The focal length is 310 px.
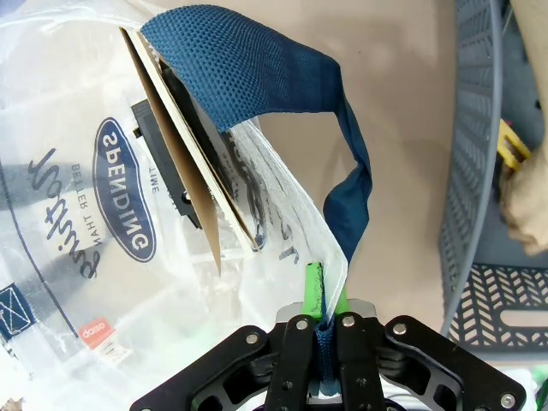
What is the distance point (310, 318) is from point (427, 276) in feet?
0.786

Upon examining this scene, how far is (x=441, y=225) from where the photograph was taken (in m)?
0.269

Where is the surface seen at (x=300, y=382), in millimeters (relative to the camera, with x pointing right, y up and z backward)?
(9, -46, -77)

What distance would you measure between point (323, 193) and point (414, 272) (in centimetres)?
12.7

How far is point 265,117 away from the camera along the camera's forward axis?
30.3cm

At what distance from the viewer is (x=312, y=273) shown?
0.131 meters

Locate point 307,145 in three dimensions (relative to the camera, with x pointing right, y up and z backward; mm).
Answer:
(37, 68, -297)

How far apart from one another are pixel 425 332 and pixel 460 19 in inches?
9.49

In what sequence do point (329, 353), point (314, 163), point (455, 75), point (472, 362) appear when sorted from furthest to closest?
point (314, 163), point (455, 75), point (329, 353), point (472, 362)

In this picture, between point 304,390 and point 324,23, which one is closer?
point 304,390

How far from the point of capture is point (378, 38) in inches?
9.23

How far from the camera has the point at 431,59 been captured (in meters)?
0.223

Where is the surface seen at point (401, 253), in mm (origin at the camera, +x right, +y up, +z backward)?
(134, -39, -297)

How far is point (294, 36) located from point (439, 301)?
31.1 centimetres

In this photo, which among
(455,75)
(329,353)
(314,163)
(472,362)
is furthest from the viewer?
(314,163)

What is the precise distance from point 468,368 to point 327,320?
0.179ft

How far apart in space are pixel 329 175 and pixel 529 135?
0.204 m

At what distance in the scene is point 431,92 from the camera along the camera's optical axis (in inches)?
9.20

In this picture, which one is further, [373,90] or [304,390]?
[373,90]

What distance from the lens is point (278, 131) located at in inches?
11.89

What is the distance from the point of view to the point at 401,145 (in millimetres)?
262

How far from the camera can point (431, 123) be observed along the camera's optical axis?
24.4cm

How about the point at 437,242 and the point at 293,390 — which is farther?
the point at 437,242
